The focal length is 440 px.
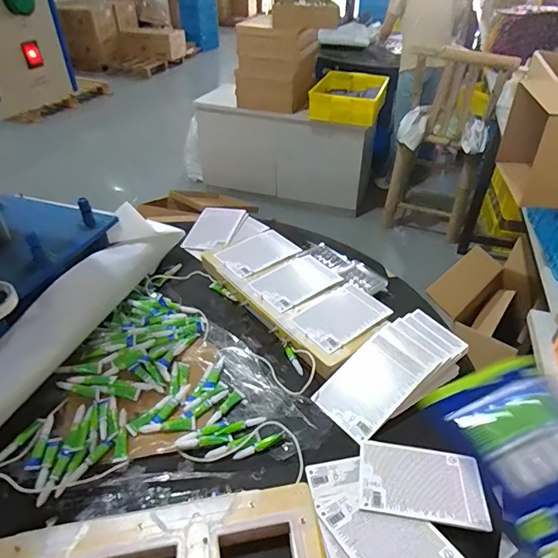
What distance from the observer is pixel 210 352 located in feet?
2.612

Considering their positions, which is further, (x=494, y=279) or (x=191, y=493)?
(x=494, y=279)

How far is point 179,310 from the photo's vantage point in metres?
0.873

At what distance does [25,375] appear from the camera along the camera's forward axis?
0.694 metres

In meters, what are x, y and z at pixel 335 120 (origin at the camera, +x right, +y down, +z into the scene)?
(0.301, -0.844, 2.365)

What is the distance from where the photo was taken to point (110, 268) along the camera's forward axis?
852mm

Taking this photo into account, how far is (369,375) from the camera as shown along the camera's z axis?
718 mm

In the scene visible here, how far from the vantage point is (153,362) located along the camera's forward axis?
2.467 ft

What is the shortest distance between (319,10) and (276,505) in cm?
243.1

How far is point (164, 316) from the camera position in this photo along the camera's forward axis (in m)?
0.846

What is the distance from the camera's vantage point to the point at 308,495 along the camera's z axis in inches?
22.22

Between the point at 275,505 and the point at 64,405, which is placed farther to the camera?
the point at 64,405

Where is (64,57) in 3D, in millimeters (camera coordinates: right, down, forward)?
(-295, -304, 630)

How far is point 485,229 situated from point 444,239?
0.920 ft

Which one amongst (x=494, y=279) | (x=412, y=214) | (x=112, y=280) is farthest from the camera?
(x=412, y=214)

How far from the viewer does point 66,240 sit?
0.812 m

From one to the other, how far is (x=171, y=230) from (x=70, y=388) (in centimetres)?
39.1

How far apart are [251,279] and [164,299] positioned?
0.178 m

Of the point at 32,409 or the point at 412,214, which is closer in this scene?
the point at 32,409

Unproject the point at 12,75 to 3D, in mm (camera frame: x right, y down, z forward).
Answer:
(-336, -257, 581)

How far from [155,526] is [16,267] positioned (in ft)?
1.589

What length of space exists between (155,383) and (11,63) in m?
0.485

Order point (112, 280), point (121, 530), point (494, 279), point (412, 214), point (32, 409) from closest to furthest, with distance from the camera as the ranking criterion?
point (121, 530) → point (32, 409) → point (112, 280) → point (494, 279) → point (412, 214)
